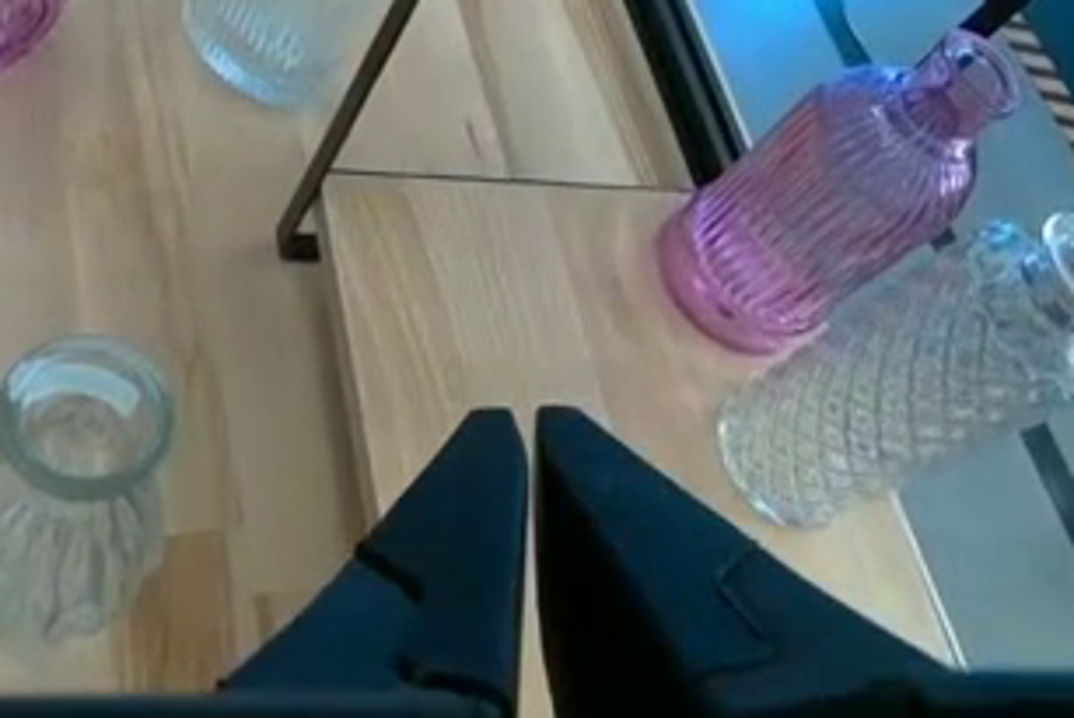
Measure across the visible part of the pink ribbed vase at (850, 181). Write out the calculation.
Physical size ≈ 13.1 cm
Edges: (686, 314), (1005, 58)
Size in pixels = sqrt((1005 - 686)^2 + (314 - 58)^2) = 409 px
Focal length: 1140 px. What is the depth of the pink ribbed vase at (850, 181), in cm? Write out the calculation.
Depth = focal length * physical size / size in pixels = 1140 * 13.1 / 409 = 36.5 cm
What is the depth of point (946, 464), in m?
0.332
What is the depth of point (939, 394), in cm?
31.3
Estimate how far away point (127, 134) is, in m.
0.414
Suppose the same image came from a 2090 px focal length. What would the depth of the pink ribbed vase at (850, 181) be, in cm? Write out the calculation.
Depth = focal length * physical size / size in pixels = 2090 * 13.1 / 409 = 66.9 cm
